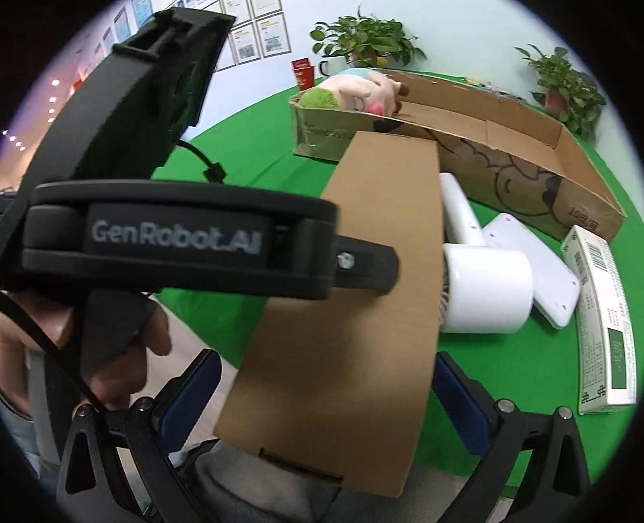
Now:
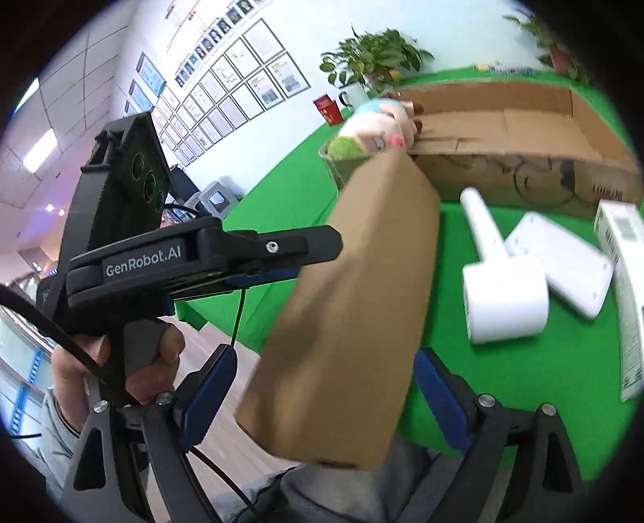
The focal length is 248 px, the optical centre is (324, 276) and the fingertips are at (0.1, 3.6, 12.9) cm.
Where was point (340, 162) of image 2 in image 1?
[310, 112]
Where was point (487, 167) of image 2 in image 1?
[472, 158]
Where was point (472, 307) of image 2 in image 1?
[456, 291]
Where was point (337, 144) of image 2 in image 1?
[312, 95]
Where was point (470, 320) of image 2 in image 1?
[450, 304]
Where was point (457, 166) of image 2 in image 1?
[441, 147]
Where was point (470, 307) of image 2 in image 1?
[453, 291]
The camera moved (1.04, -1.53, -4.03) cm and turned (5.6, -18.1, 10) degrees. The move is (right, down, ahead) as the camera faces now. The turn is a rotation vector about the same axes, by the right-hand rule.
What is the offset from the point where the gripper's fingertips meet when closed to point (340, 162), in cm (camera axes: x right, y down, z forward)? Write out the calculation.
In image 1: (310, 112)
Lens distortion: too large to triangulate
Depth by eye ≈ 27.3 cm
Right of the camera ≈ 1.9 cm
Down from the camera ≈ -13.6 cm
From the fingertips = (right, down, depth) - fingertips = (1.9, -13.6, 27.3) - (0.1, 3.6, 12.9) = (1.8, -17.2, 14.4) cm
Between the fingers? no
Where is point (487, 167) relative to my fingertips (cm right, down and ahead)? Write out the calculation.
In image 1: (472, 158)
Lens distortion: too large to triangulate
Depth by eye ≈ 17.8 cm
Right of the camera ≈ 15.3 cm
Down from the camera ≈ -10.2 cm
From the fingertips = (right, down, depth) - fingertips = (15.3, -10.2, 17.8) - (0.1, 3.6, 12.9) = (15.2, -13.8, 4.9) cm
Between the fingers? no
